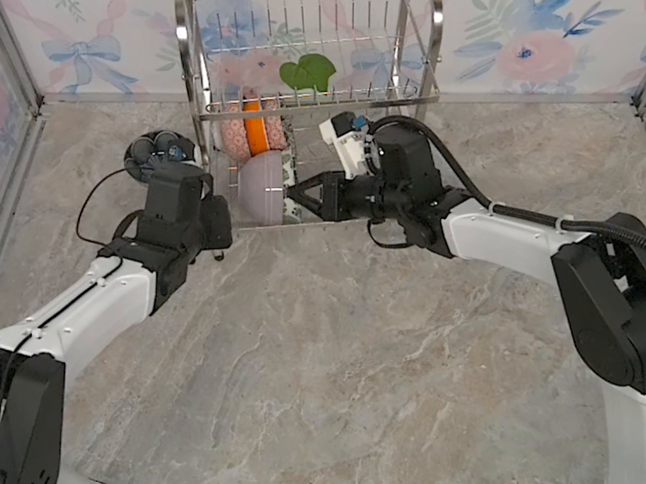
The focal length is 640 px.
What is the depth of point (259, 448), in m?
0.833
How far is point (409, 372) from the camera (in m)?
0.898
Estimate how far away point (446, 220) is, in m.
0.726
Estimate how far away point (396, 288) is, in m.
0.978
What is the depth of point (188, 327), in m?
0.941
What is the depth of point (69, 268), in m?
1.000
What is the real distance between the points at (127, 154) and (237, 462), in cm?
51.7
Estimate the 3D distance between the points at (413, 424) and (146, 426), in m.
0.355
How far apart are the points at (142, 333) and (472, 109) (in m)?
0.718
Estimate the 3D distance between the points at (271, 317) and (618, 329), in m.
0.524
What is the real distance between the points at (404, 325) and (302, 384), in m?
0.173
